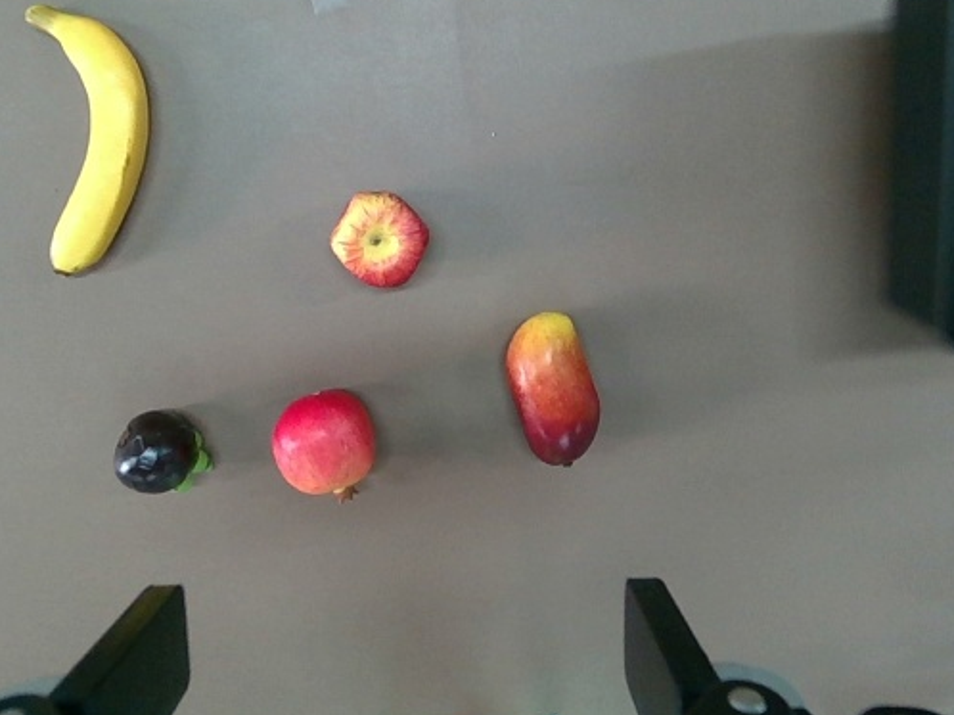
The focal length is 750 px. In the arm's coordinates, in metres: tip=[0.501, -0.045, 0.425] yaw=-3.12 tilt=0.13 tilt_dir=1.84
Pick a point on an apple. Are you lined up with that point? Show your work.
Apple: pixel (380, 236)
Going straight down, the gripper lands at: (426, 277)
Gap right in the image ~ -0.030 m
Gap up in the image ~ 0.040 m
Image right, in the arm's axes = (cos(yaw), sin(yaw)) = (cos(-3.12), sin(-3.12)) = (-1.000, -0.022)
Image up, in the arm's axes = (-sin(yaw), cos(yaw)) = (0.022, -1.000)
Move = gap right * image right + gap up * image up = -0.030 * (-1.000, -0.022) + 0.040 * (0.022, -1.000) = (0.031, -0.039) m
Goal = tip + move = (0.501, -0.045) + (0.031, -0.039) = (0.532, -0.084) m
Length of the move = sqrt(0.031**2 + (-0.039)**2) = 0.050 m
Lined up (within 0.02 m)? 0.050 >= 0.02, so no
